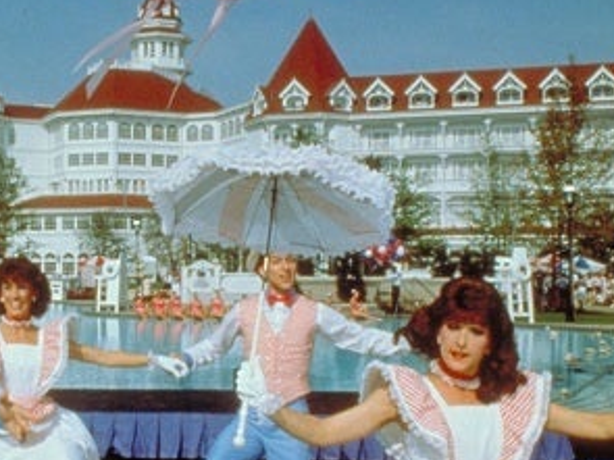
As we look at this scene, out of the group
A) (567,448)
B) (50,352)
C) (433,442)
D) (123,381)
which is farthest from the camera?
(123,381)

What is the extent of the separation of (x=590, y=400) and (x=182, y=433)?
25.2 ft

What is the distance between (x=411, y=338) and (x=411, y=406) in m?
0.36

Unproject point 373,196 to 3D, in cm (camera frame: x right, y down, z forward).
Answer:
(40, -20, 679)

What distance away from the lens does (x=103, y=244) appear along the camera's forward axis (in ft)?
235

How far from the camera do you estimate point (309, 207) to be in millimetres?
7371

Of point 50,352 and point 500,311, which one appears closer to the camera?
point 500,311

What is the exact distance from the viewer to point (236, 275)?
40921 millimetres

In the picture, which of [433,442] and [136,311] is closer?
[433,442]

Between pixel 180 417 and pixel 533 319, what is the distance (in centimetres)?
2502

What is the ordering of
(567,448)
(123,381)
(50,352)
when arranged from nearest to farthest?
(50,352) < (567,448) < (123,381)

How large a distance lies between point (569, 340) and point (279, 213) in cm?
2076

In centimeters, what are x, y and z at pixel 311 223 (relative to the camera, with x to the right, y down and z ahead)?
(3, -4, 745)

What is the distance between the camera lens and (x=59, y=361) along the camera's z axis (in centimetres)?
673

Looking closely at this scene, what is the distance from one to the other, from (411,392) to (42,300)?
3.61 metres

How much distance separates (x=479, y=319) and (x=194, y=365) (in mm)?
3243

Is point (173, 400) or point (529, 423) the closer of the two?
point (529, 423)

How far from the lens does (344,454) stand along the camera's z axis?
9915 millimetres

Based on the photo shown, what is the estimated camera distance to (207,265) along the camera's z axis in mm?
42200

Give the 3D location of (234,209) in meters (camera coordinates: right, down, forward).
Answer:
(-0.50, -0.14, 7.67)

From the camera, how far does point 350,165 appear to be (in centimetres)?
678

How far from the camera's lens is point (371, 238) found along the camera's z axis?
754 cm

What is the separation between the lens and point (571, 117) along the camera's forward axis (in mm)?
41335
